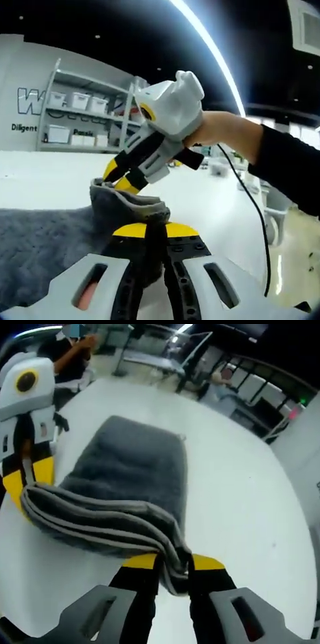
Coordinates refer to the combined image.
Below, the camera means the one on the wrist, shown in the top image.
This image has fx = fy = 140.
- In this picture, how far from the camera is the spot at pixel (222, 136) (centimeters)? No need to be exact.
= 21
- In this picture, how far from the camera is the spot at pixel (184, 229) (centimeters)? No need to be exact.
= 10
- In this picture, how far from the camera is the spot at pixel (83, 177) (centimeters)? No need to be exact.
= 45
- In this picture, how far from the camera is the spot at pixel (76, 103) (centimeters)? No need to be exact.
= 172
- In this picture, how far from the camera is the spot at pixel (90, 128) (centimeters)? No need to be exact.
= 261
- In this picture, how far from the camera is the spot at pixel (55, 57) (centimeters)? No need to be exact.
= 156
